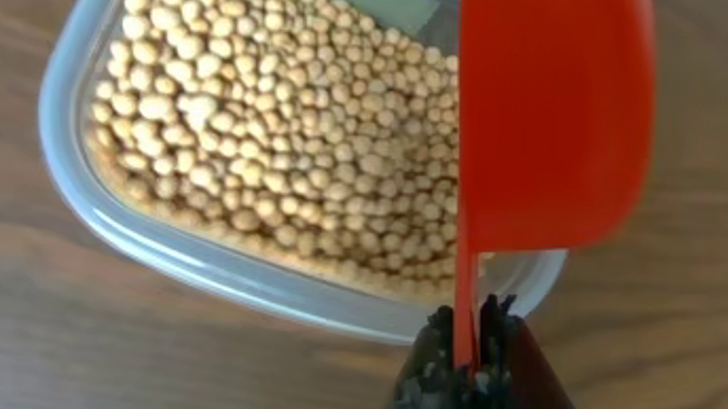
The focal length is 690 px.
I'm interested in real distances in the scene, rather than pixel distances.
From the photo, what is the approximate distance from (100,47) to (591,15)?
0.476ft

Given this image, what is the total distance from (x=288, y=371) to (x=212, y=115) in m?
0.107

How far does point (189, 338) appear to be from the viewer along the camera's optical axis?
260 mm

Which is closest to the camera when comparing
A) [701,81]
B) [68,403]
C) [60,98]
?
[60,98]

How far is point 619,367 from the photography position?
0.305 meters

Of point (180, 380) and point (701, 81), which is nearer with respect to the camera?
point (180, 380)

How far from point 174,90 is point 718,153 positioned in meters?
0.269

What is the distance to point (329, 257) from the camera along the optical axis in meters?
0.231

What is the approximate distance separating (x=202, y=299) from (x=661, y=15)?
0.842 feet

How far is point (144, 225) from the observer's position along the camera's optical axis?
19.5cm

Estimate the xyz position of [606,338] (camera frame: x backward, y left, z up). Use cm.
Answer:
(-30.5, -10.9, -6.0)

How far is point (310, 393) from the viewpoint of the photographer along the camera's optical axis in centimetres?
26.9

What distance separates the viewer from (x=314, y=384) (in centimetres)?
27.0

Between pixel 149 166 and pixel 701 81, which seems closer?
pixel 149 166

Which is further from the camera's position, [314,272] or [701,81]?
[701,81]

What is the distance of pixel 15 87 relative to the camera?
25.1 cm

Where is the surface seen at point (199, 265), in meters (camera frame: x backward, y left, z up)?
(-0.199, 0.044, -0.016)

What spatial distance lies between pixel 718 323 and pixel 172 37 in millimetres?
279

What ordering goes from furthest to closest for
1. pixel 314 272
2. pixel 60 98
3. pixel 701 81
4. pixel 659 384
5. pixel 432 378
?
pixel 701 81, pixel 659 384, pixel 314 272, pixel 60 98, pixel 432 378

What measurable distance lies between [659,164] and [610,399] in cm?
11.3

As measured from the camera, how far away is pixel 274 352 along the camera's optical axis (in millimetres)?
268

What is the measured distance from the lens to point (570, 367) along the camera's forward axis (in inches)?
11.79

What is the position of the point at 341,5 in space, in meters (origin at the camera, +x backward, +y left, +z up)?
(-0.235, 0.007, 0.069)
